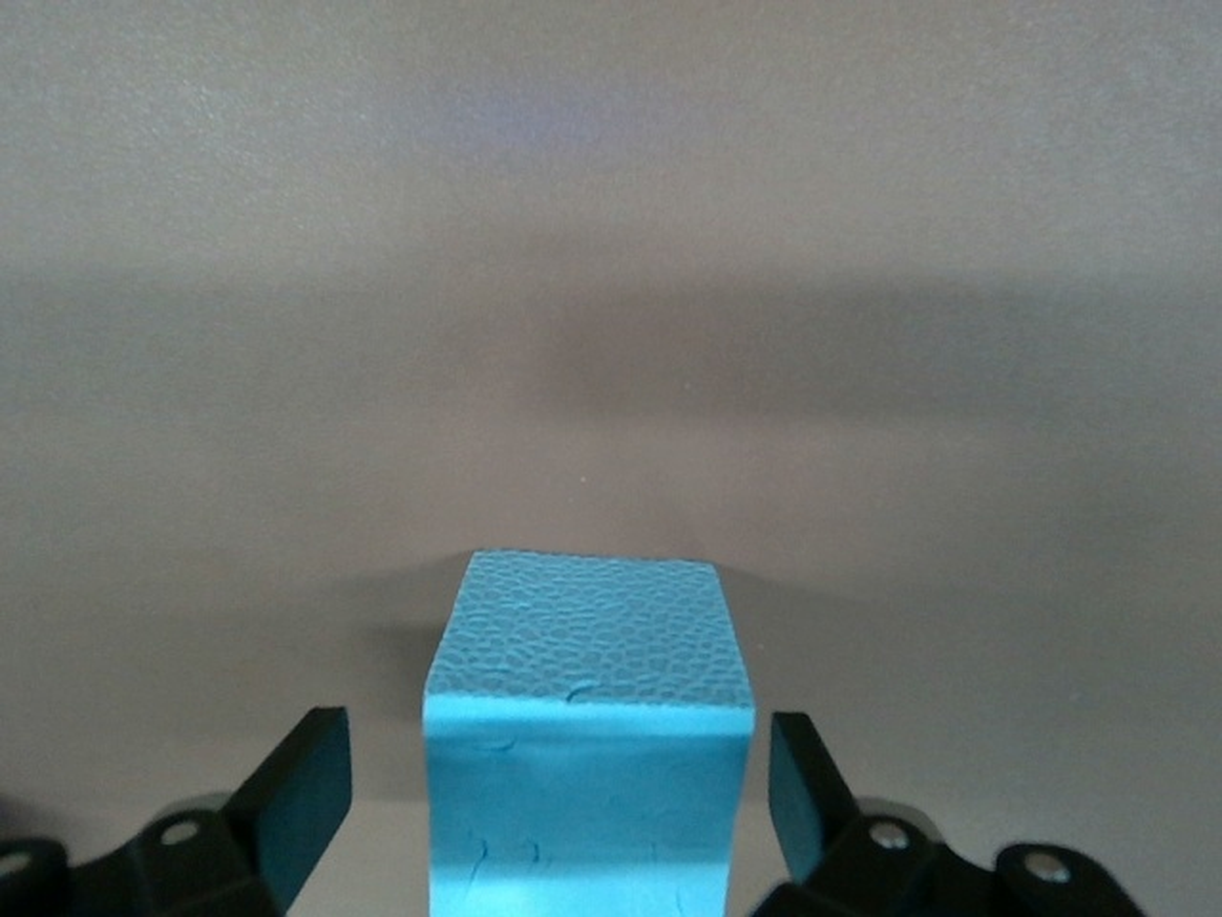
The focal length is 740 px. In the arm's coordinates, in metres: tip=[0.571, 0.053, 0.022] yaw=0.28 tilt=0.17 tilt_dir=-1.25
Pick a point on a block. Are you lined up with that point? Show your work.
Block: at (592, 707)
Where the gripper would land: (567, 730)
Gap right in the image ~ 0.007 m
Gap up in the image ~ 0.026 m
Image right, in the arm's axes = (cos(yaw), sin(yaw)) = (cos(0.28), sin(0.28)) = (0.961, 0.276)
Image up, in the arm's axes = (-sin(yaw), cos(yaw)) = (-0.276, 0.961)
Move = gap right * image right + gap up * image up = 0.007 * (0.961, 0.276) + 0.026 * (-0.276, 0.961) = (0.000, 0.027) m
Target = tip + move = (0.571, 0.053) + (0.000, 0.027) = (0.571, 0.080) m
Distance to move = sqrt(0.000**2 + 0.027**2) = 0.027 m
Lined up (within 0.02 m)? 0.027 >= 0.02, so no
